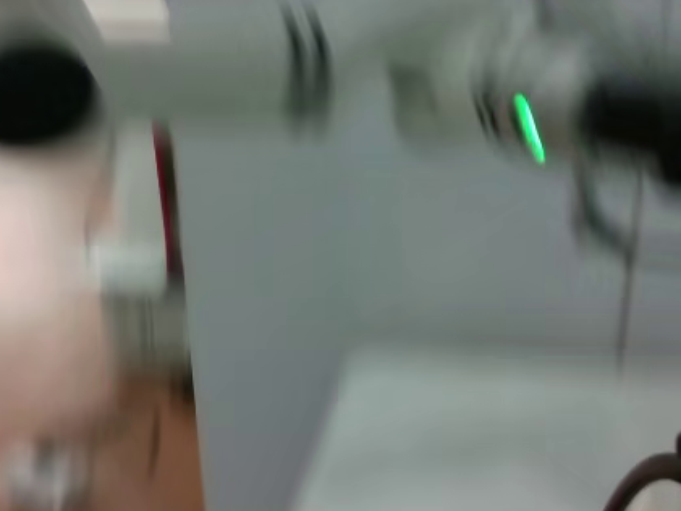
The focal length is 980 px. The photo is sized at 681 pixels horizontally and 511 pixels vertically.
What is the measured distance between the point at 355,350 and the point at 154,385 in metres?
1.352

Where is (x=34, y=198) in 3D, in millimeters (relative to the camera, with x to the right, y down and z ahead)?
(-934, -175, 3019)

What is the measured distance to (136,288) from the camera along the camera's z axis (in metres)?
1.893

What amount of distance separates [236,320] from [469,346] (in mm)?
205

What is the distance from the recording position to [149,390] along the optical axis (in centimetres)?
213.4

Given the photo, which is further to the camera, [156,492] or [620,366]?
[156,492]

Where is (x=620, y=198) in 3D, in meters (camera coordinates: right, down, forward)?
(0.218, -0.045, 0.766)

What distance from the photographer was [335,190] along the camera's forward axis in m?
0.793

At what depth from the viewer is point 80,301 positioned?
203.9cm

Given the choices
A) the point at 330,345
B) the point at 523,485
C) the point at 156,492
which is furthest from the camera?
the point at 156,492

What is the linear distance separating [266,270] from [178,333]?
112.2cm

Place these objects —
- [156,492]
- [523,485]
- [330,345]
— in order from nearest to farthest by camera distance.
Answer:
[523,485] → [330,345] → [156,492]

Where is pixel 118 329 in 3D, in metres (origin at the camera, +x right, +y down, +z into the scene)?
(-0.436, 0.145, 1.933)

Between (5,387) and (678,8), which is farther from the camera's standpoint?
(5,387)

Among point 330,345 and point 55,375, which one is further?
point 55,375

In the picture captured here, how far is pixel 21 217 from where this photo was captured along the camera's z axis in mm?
2894

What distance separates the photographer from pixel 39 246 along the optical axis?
8.924ft

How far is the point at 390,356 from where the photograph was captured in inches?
33.43

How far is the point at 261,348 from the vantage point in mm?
869

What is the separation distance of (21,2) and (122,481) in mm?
1596

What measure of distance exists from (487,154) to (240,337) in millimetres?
274

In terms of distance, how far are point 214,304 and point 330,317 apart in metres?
0.104

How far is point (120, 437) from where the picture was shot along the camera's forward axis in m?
1.998
